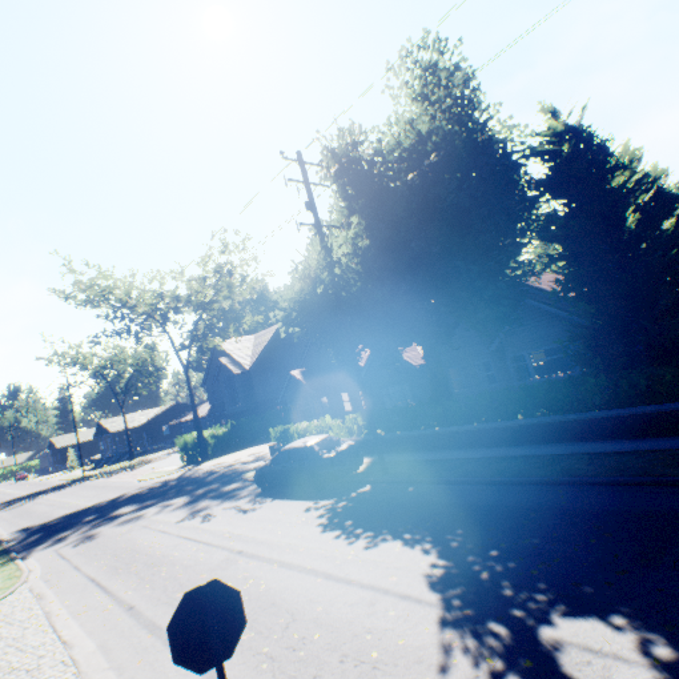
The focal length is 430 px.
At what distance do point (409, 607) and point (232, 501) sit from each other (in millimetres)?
11677

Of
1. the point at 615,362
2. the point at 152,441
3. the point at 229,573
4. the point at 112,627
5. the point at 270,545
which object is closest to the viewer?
the point at 112,627

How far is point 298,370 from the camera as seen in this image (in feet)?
119

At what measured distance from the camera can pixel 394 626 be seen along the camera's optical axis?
6214 millimetres

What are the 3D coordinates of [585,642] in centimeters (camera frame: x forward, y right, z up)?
(517, 275, -341)

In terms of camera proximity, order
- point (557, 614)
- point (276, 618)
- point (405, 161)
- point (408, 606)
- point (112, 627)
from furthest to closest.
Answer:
point (405, 161), point (112, 627), point (276, 618), point (408, 606), point (557, 614)

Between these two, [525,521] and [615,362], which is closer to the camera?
[525,521]

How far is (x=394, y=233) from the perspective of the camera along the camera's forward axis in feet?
45.7

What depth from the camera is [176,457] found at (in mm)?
43710

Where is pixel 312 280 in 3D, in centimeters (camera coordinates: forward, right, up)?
(1883, -128, 266)

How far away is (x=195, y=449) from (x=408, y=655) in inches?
1226

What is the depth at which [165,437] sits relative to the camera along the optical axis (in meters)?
66.6

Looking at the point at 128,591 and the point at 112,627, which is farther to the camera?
the point at 128,591

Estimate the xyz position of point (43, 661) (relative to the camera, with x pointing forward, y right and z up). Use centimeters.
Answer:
(736, -528, -570)

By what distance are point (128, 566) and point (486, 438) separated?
1182 centimetres

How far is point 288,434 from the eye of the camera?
25.1 m

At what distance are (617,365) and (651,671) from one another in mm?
10631

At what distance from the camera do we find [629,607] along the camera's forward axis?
18.4ft

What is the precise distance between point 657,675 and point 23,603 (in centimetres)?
1318

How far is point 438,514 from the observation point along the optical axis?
1017cm

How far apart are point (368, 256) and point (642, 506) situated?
30.7 ft

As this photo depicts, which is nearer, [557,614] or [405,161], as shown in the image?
[557,614]

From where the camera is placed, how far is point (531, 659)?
5068 millimetres
